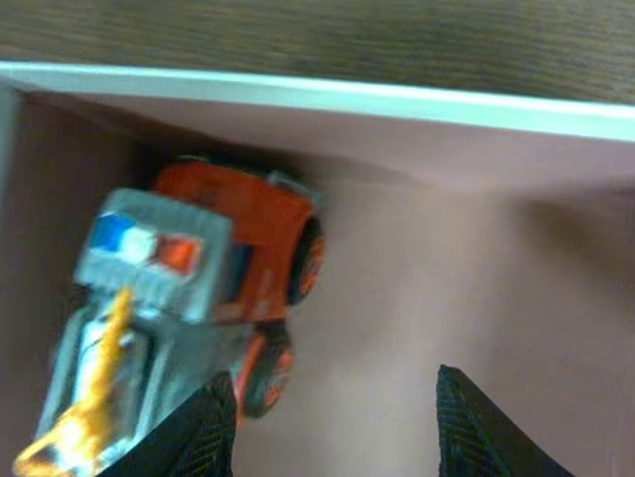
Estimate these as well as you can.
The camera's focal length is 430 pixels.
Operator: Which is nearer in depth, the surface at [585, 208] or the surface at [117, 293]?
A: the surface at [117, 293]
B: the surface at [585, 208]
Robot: A
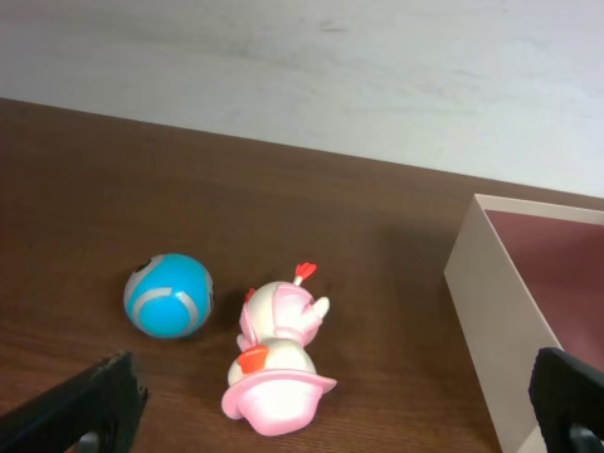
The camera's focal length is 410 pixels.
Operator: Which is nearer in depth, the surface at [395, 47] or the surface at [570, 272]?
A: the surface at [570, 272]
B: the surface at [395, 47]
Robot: A
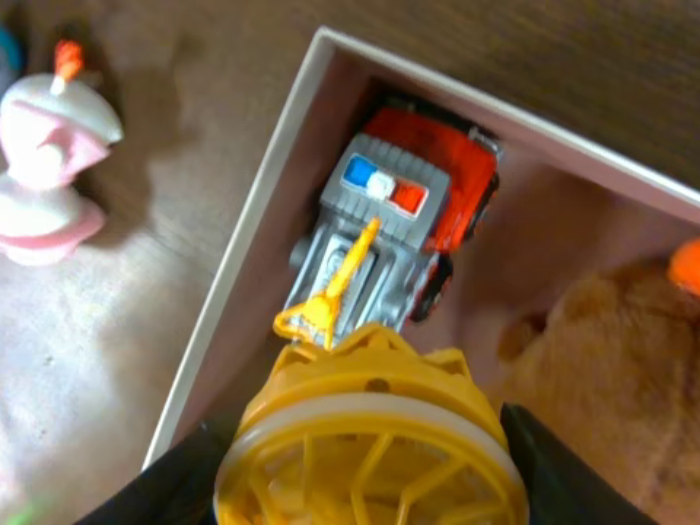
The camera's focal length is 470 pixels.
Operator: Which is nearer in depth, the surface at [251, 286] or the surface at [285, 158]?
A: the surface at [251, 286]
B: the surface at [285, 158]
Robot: B
